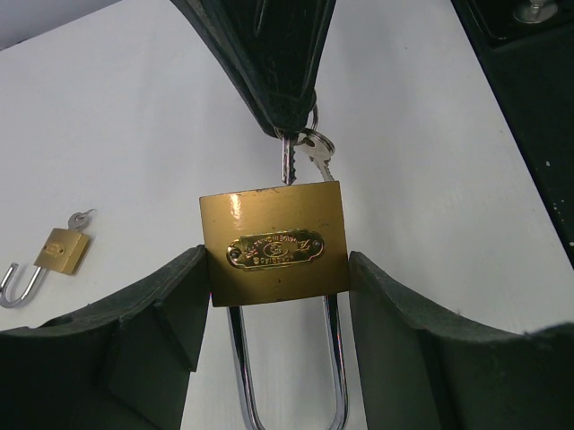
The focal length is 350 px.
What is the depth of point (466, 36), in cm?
30.2
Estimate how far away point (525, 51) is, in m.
0.275
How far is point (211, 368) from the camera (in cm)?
24.5
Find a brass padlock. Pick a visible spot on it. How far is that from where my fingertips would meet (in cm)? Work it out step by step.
Where the fingertips would meet: at (279, 256), depth ≈ 15.0 cm
Brass padlock: at (275, 244), depth ≈ 13.6 cm
Forward = object depth - fingertip depth = 13.6 - 15.0 = -1.4 cm
Right of the fingertips ≈ -0.1 cm
Down from the fingertips ≈ -0.6 cm
Total distance = sqrt(forward^2 + right^2 + down^2) = sqrt((-1.4)^2 + (-0.1)^2 + (-0.6)^2) = 1.5 cm
